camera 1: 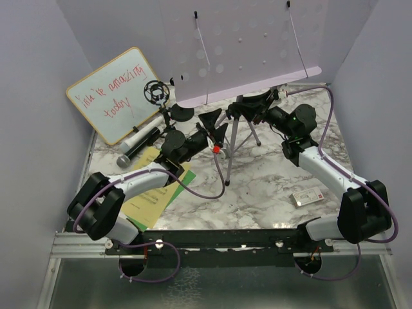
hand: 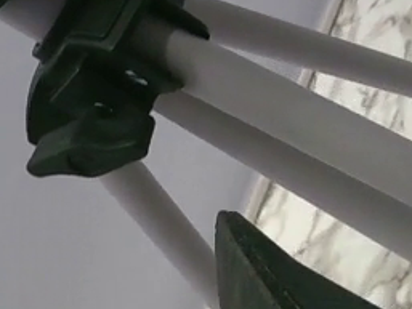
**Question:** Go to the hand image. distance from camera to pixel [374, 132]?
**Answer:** 14.1cm or so.

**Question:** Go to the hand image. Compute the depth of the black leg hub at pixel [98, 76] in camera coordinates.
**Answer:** It's roughly 14.6cm from the lens.

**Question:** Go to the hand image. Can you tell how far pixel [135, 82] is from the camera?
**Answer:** The depth is 14.4cm.

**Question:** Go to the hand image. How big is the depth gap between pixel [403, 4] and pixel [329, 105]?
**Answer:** Something like 48.0cm.

